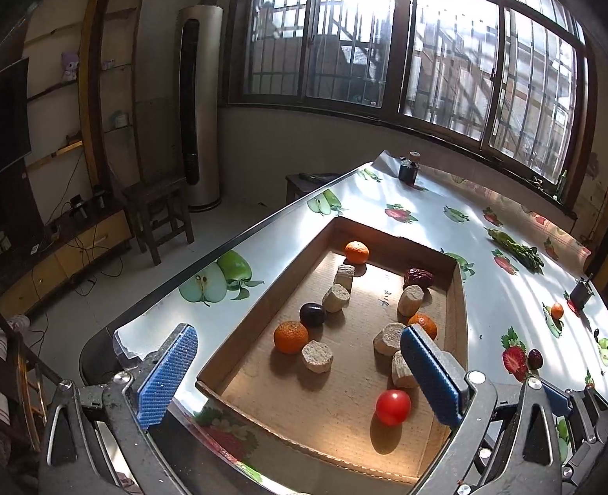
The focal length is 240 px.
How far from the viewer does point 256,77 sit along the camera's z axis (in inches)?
65.56

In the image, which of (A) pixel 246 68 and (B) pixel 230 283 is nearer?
(B) pixel 230 283

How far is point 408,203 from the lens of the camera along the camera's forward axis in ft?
1.773

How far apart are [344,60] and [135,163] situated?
1.641 metres

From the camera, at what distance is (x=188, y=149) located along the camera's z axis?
60.93 inches

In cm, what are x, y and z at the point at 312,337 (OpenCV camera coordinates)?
(0.9, 8.9, 22.9)

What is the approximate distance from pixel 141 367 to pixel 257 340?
0.162m

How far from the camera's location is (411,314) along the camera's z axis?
25.2 cm

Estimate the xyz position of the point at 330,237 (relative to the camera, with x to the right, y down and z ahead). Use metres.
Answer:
(0.039, -0.015, 0.356)

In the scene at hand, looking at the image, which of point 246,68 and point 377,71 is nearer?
point 377,71

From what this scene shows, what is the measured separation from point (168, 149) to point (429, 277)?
6.209 ft

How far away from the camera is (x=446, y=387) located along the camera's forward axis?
6.1 centimetres

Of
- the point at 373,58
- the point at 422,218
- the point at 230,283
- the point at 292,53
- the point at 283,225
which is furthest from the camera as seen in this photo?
the point at 292,53

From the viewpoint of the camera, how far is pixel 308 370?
199 mm

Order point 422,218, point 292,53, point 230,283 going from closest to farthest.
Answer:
point 230,283, point 422,218, point 292,53

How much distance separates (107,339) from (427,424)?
0.327m

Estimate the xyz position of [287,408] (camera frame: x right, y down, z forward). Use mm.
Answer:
(-13, 133, 168)

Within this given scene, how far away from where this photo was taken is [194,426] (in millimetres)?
126

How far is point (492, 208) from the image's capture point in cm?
58.2

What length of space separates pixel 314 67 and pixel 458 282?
1.739m

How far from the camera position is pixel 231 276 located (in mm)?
274

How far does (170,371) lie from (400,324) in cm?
20.9

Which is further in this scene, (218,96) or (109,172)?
(218,96)
